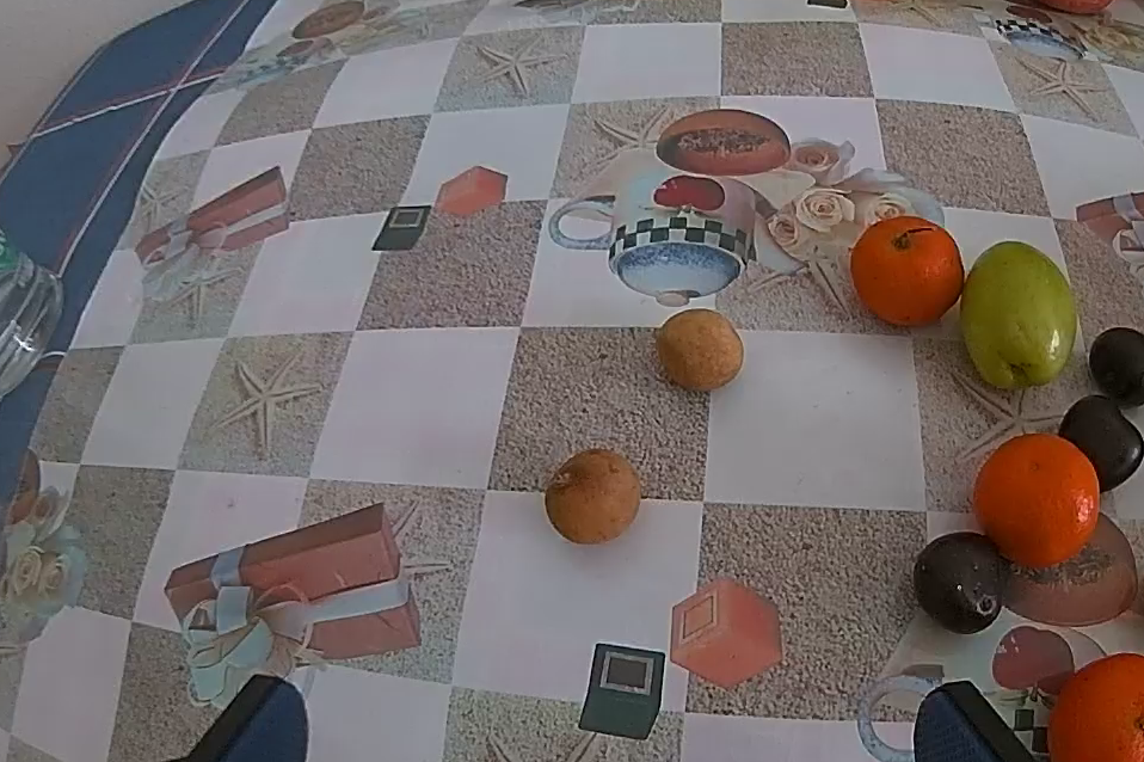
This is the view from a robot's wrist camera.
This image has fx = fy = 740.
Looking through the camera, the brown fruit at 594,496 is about 20 centimeters away.
